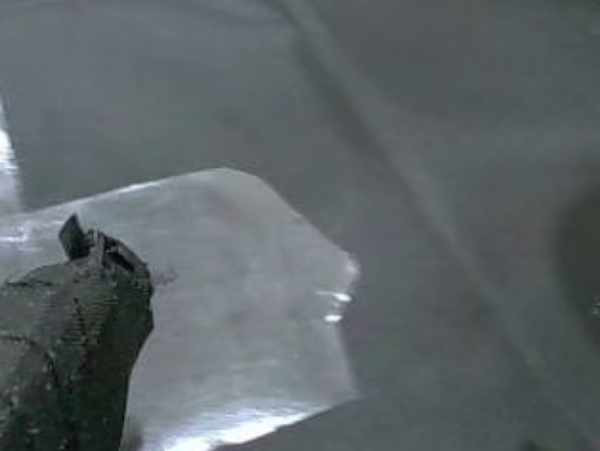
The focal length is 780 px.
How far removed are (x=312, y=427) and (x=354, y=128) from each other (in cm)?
8.3

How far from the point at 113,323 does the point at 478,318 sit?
99mm

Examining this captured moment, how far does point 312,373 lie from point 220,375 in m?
0.018

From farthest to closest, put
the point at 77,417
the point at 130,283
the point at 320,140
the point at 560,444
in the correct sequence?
the point at 320,140, the point at 560,444, the point at 130,283, the point at 77,417

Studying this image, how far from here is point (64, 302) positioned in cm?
8.6

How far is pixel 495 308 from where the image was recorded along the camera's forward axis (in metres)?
0.173

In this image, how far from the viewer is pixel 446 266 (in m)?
0.179

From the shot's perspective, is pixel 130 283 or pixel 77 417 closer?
pixel 77 417

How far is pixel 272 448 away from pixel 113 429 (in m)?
0.060

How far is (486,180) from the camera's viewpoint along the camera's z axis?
197mm

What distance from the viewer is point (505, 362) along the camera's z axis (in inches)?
6.48

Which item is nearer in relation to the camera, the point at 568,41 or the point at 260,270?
the point at 260,270

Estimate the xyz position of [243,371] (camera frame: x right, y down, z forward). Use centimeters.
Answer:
(-1.1, 2.9, 15.8)

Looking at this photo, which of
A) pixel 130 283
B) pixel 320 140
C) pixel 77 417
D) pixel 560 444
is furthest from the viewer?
pixel 320 140

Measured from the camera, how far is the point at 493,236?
186 millimetres

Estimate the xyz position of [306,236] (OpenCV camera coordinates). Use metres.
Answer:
(0.002, 0.002, 0.180)

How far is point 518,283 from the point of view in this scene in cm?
17.7

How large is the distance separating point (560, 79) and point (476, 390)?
10.7 cm

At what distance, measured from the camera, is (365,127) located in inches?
8.03

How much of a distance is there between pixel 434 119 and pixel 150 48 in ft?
0.264

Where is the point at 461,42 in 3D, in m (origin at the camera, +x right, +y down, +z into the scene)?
(0.048, -0.054, 0.229)

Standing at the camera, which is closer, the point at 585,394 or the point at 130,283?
the point at 130,283

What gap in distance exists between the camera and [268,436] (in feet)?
0.490
